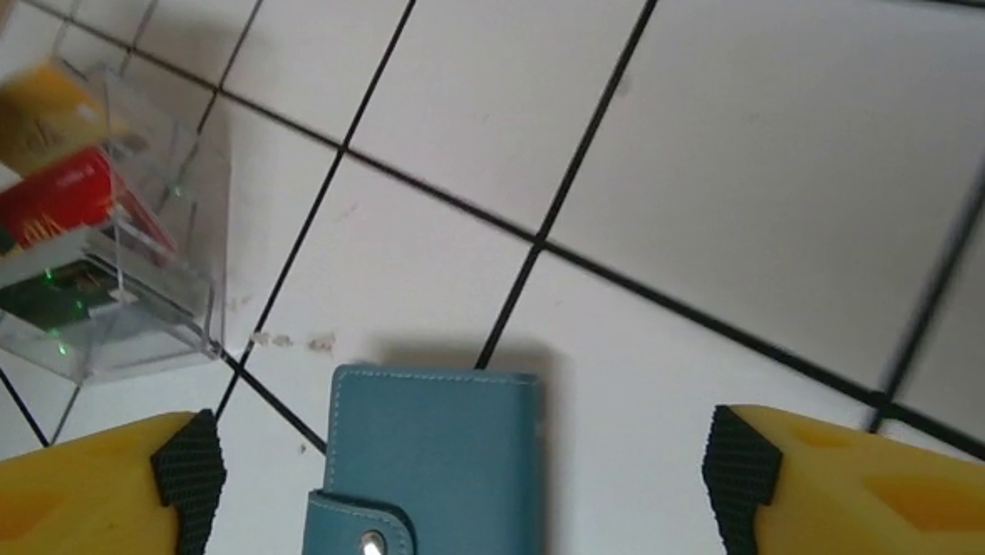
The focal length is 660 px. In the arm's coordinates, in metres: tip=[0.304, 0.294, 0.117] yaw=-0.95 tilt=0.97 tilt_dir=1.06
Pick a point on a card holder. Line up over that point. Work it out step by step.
Card holder: at (436, 478)
Going straight down, the gripper lands at: (671, 449)
Offset right in the picture ~ -0.064 m
Offset up in the picture ~ -0.007 m
Picture right, in the arm's axes = (cos(yaw), sin(yaw)) = (cos(-0.95), sin(-0.95)) = (0.582, -0.813)
Picture up, in the arm's axes = (-sin(yaw), cos(yaw)) = (0.813, 0.582)
Move = offset right * picture right + offset up * picture up = -0.064 * (0.582, -0.813) + (-0.007) * (0.813, 0.582) = (-0.043, 0.048) m
Target = tip + move = (0.304, 0.294) + (-0.043, 0.048) = (0.261, 0.342) m
Distance to move = sqrt((-0.043)**2 + 0.048**2) = 0.064 m
Lined up before the move (within 0.02 m)? 0.064 >= 0.02, so no
